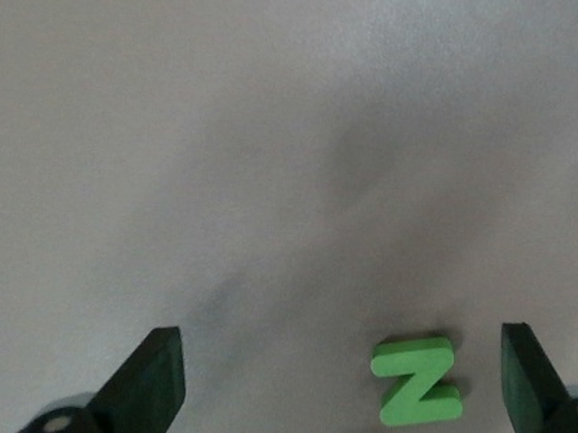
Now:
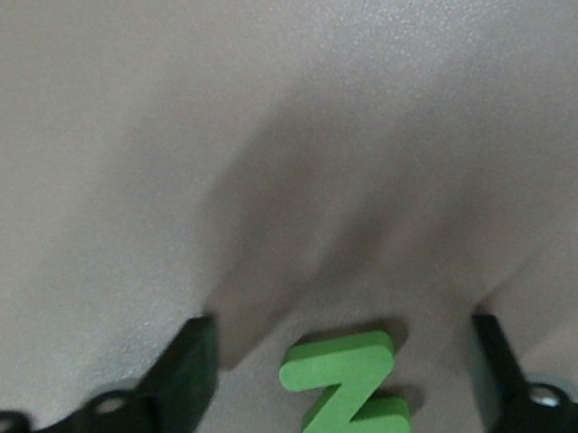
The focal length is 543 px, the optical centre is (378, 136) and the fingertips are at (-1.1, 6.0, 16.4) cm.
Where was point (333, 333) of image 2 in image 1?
[410, 336]
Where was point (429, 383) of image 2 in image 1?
[475, 376]
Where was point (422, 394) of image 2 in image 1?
[470, 384]
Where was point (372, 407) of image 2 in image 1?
[434, 391]
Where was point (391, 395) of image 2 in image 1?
[447, 384]
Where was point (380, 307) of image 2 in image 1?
[444, 319]
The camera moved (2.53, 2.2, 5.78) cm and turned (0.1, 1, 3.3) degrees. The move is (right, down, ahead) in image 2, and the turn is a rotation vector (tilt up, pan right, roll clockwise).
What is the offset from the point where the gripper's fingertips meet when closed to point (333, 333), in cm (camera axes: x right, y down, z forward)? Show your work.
In image 1: (410, 336)
Lens distortion: small
Corrected for the turn = (410, 336) rotated by (-0.1, -1, -3.3) degrees = (412, 335)
Disparity in x = 412 − 333 = 79 px
Pixels from centre = 412 − 378 = 34 px
Depth = (focal length × move right − pixels from centre × move ahead) ÷ disparity = (543 × 2.53 − 34 × 5.78) ÷ 79 = (1373.79 − 196.52) ÷ 79 = 1177.27 ÷ 79 = 14.9 cm
Right of the camera = (x − centre x) × depth ÷ focal length = (333 − 378) × 14.9 ÷ 543 = -1.2 cm
Down from the camera = (y − centre y) × depth ÷ focal length = (333 − 136) × 14.9 ÷ 543 = 5.4 cm
From the fingertips = (right, down, depth) − fingertips = (-1.2, 5.4, 14.9) − (-1.1, 6.0, 16.4) = (-0.1, -0.6, -1.5) cm
Is that point where the fingertips would close? yes
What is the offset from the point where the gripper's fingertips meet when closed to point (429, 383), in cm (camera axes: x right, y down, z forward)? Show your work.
In image 1: (475, 376)
Lens distortion: small
Corrected for the turn = (475, 376) rotated by (-0.1, -1, -3.3) degrees = (479, 371)
Disparity in x = 479 − 429 = 50 px
Pixels from centre = 479 − 378 = 101 px
Depth = (focal length × move right − pixels from centre × move ahead) ÷ disparity = (543 × 2.53 − 101 × 5.78) ÷ 50 = (1373.79 − 583.78) ÷ 50 = 790.01 ÷ 50 = 15.8 cm
Right of the camera = (x − centre x) × depth ÷ focal length = (429 − 378) × 15.8 ÷ 543 = 1.5 cm
Down from the camera = (y − centre y) × depth ÷ focal length = (383 − 136) × 15.8 ÷ 543 = 7.2 cm
From the fingertips = (right, down, depth) − fingertips = (1.5, 7.2, 15.8) − (-1.1, 6.0, 16.4) = (2.6, 1.2, -0.6) cm
Is that point where the fingertips would close? maybe
